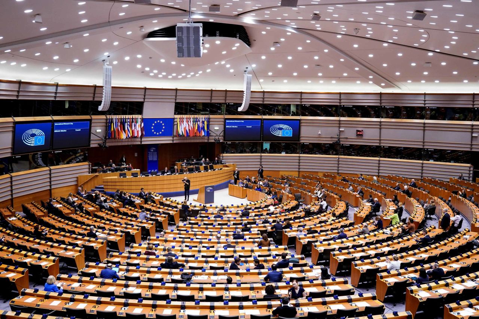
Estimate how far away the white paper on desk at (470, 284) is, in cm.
933.6
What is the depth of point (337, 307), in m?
8.328
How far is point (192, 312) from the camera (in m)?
8.023
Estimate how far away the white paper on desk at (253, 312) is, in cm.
806.2
